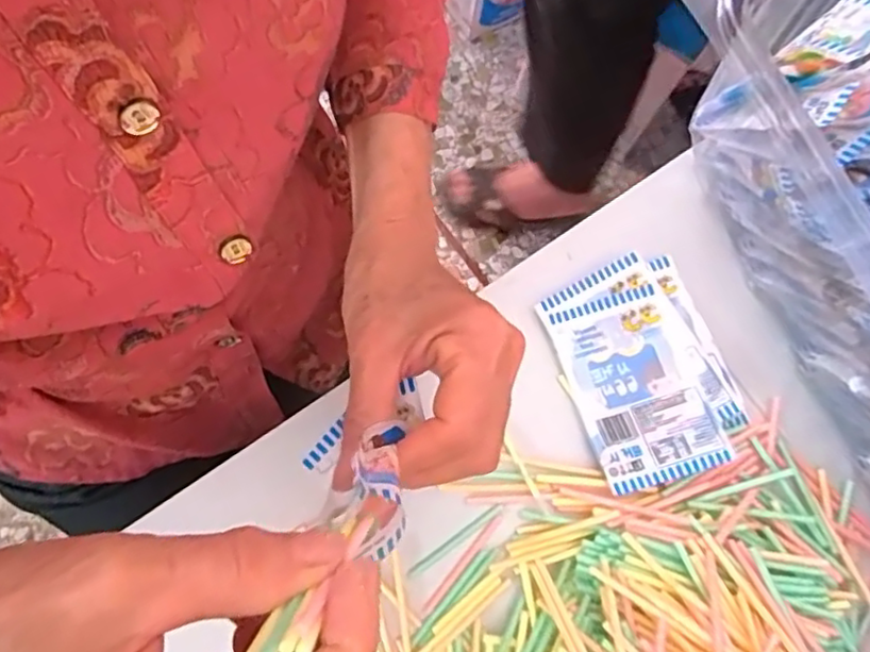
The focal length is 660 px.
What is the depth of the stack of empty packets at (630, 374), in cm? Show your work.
Edge pixels: (605, 265), (693, 476)
Actual span ≈ 12.7 cm
Span in pixels = √((693 - 605)² + (476 - 265)²) = 229 px
Distance = focal length × actual span / span in pixels = 660 × 12.7 / 229 = 36.6 cm
